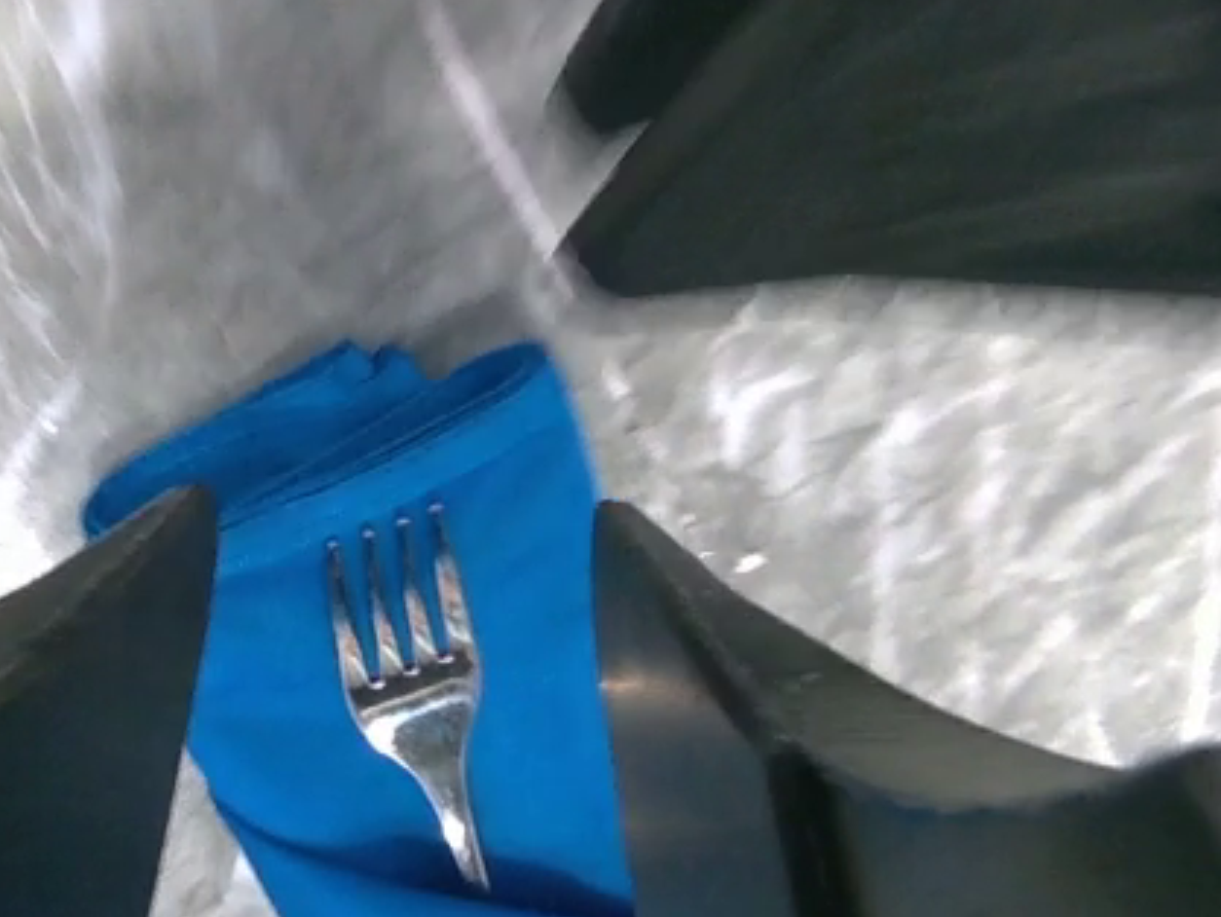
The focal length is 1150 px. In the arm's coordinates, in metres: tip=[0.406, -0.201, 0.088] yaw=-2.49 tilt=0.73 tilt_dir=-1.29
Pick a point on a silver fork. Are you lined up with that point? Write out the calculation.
Silver fork: pixel (413, 702)
Going straight down, the gripper lands at: (323, 434)
Offset right in the picture ≈ 0.018 m
Offset up in the picture ≈ -0.057 m
Picture right, in the arm's axes = (cos(yaw), sin(yaw)) = (cos(-2.49), sin(-2.49)) = (-0.795, -0.606)
Picture up, in the arm's axes = (-sin(yaw), cos(yaw)) = (0.606, -0.795)
Move = offset right × picture right + offset up × picture up = 0.018 × (-0.795, -0.606) + (-0.057) × (0.606, -0.795) = (-0.049, 0.034) m
Target = tip + move = (0.406, -0.201) + (-0.049, 0.034) = (0.357, -0.167) m
Length of the move = √((-0.049)² + 0.034²) = 0.060 m
Lined up (within 0.02 m)? 0.060 ≥ 0.02, so no
